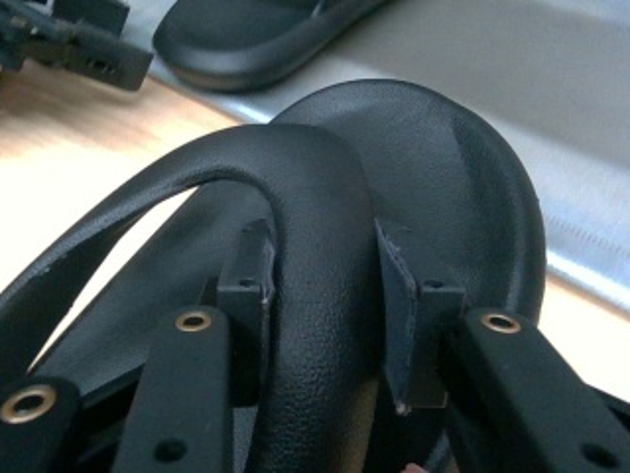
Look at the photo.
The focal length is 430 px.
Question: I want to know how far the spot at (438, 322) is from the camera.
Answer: Approximately 0.076 m.

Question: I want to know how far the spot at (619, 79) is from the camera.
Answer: Approximately 0.266 m.

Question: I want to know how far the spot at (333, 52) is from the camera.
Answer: Approximately 0.267 m.

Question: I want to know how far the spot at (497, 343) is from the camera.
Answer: Approximately 0.066 m.

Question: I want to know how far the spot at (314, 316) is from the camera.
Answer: Approximately 0.084 m.

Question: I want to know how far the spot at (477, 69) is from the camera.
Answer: Approximately 0.264 m.

